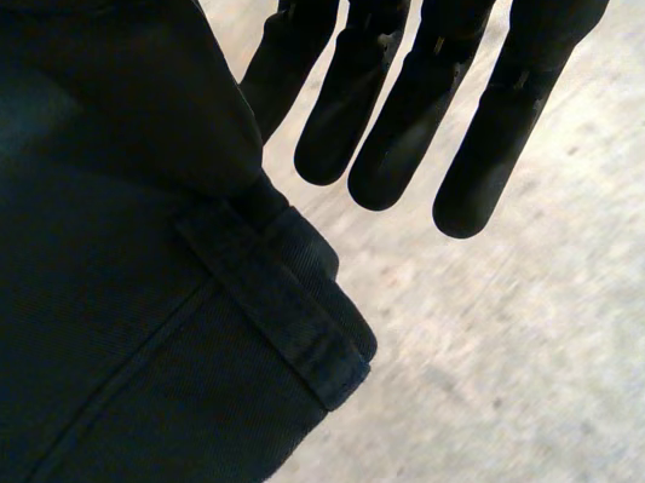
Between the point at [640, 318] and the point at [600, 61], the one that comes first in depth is the point at [640, 318].
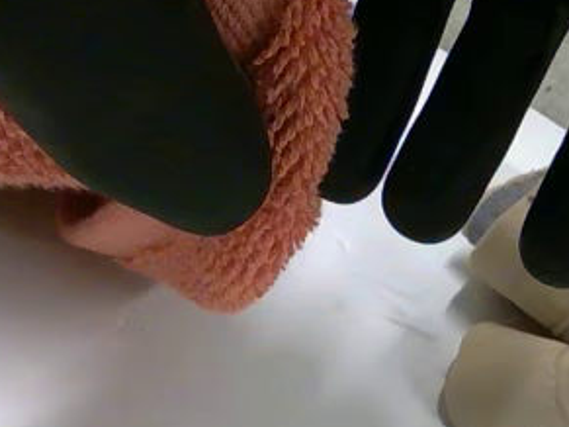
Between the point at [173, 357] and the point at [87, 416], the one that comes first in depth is the point at [87, 416].
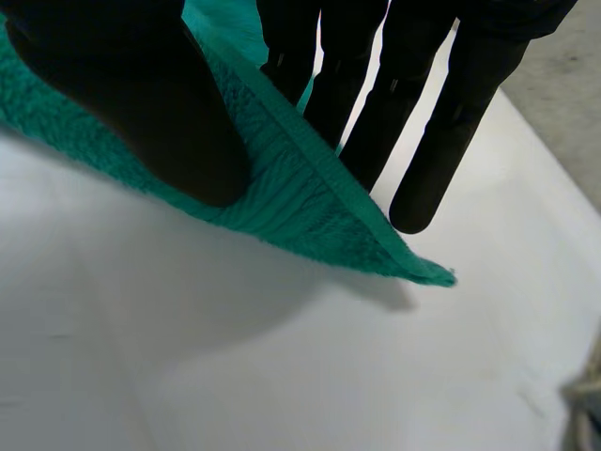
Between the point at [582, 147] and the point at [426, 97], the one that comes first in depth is the point at [426, 97].
